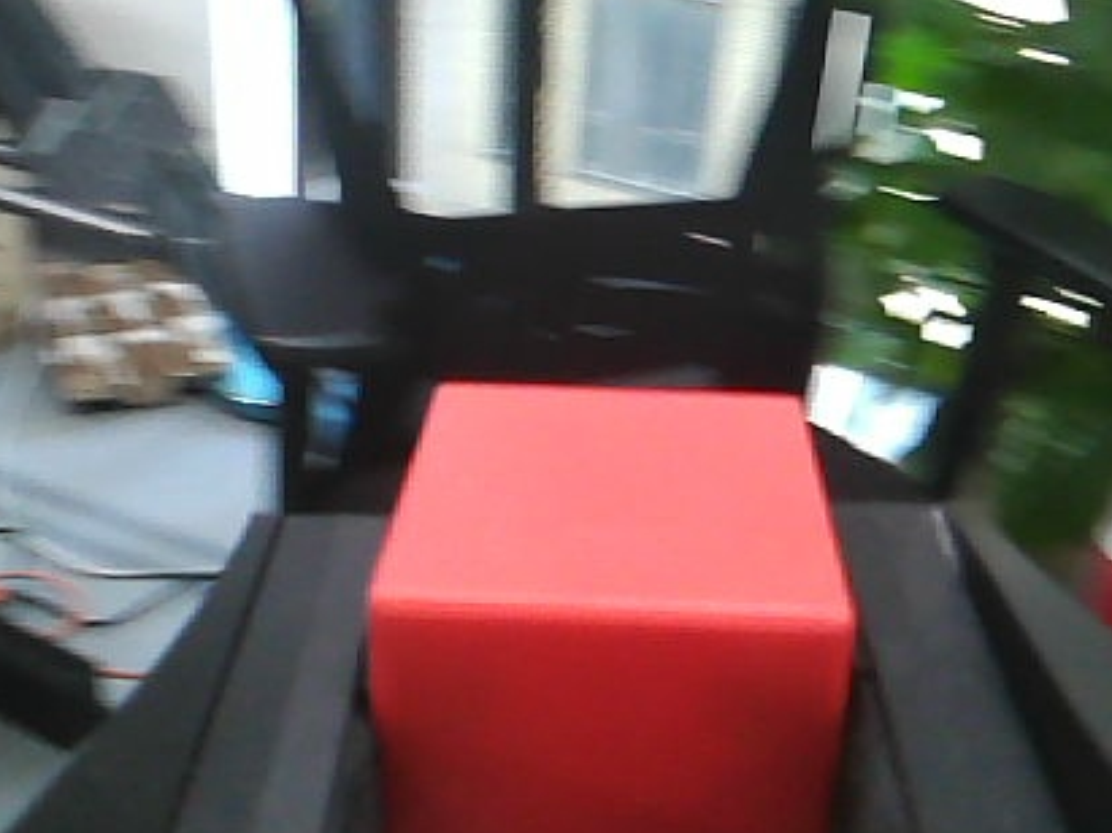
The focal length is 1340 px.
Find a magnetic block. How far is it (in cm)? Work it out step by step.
Pixel: (612, 645)
Edge pixels: (369, 655), (853, 655)
Apparent size = 853 − 369 = 484 px
Physical size ≈ 2.9 cm
Distance from the camera = focal length × physical size ÷ apparent size = 1340 × 2.9 ÷ 484 = 8.0 cm
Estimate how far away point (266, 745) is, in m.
0.077
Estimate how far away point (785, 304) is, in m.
1.245
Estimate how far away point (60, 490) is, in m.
1.781
